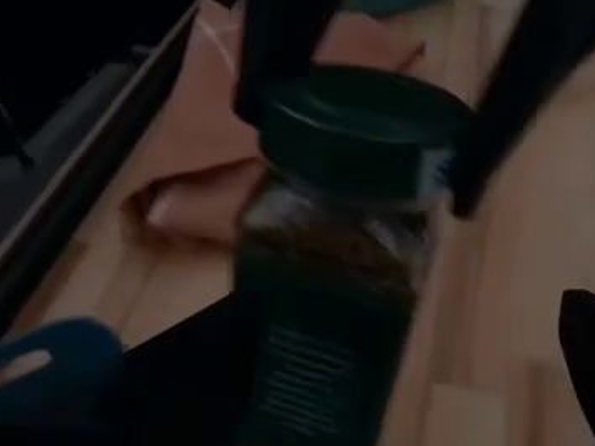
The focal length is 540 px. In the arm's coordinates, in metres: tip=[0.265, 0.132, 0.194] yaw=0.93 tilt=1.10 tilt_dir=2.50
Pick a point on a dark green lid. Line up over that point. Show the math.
Dark green lid: at (360, 131)
Where the gripper would land: (416, 316)
Error right in the picture ~ -0.012 m
Error up in the picture ~ 0.019 m
Picture right, in the arm's axes = (cos(yaw), sin(yaw)) = (cos(0.93), sin(0.93)) = (0.598, 0.802)
Picture up, in the arm's axes = (-sin(yaw), cos(yaw)) = (-0.802, 0.598)
Move = error right * picture right + error up * picture up = -0.012 * (0.598, 0.802) + 0.019 * (-0.802, 0.598) = (-0.022, 0.002) m
Goal = tip + move = (0.265, 0.132) + (-0.022, 0.002) = (0.243, 0.134) m
Distance to move = sqrt((-0.022)**2 + 0.002**2) = 0.022 m
Lined up before the move (within 0.02 m)? 0.022 >= 0.02, so no
